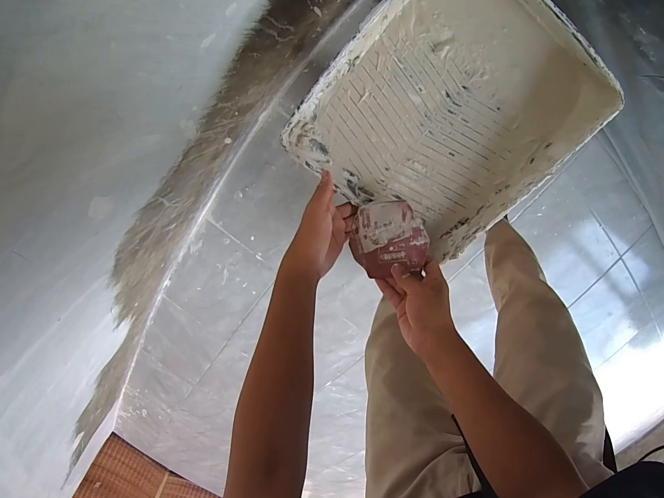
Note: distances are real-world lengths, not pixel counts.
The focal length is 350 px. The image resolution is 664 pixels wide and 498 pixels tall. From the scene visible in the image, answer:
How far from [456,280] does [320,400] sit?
75.1cm

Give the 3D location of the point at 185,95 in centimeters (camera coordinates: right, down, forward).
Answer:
(-20.2, -21.2, 41.7)

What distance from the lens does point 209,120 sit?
57.1 cm

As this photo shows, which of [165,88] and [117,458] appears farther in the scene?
[117,458]

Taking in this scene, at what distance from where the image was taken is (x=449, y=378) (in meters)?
0.35

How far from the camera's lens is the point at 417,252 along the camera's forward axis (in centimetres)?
43.6

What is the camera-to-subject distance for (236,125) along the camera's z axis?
72.5 cm

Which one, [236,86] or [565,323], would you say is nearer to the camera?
[565,323]

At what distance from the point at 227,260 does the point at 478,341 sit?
871 mm

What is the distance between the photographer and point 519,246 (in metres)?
0.69

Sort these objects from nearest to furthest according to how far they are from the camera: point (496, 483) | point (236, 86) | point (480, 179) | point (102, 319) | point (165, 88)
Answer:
point (496, 483) → point (165, 88) → point (480, 179) → point (236, 86) → point (102, 319)

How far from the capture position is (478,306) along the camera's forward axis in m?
1.02

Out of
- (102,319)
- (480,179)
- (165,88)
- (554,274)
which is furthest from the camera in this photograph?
(554,274)

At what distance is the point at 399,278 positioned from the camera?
0.43 meters

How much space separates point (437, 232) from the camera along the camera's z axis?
46.8cm

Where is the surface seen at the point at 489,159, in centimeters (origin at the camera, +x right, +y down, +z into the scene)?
(20.1, -11.9, 41.0)

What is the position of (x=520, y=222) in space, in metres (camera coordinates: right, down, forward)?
(0.535, -0.084, 0.897)

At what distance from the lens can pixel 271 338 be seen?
0.34 meters

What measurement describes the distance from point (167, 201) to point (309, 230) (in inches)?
16.29

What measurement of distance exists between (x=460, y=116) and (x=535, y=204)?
0.63 metres

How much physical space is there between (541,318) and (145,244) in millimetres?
782

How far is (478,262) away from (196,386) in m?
1.29

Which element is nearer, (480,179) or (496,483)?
(496,483)
